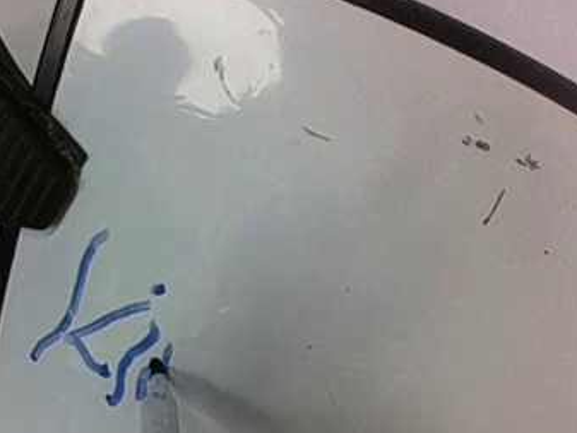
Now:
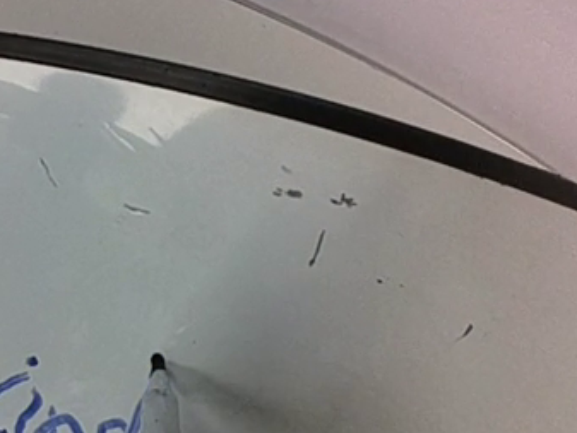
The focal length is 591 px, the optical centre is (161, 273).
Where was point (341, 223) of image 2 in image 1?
[521, 185]
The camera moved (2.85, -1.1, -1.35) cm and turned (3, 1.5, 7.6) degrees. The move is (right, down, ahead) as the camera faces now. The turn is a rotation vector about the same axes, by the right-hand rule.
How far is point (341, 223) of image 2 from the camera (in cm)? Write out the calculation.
In image 1: (521, 185)
Lens distortion: too large to triangulate
Depth ≈ 11.8 cm
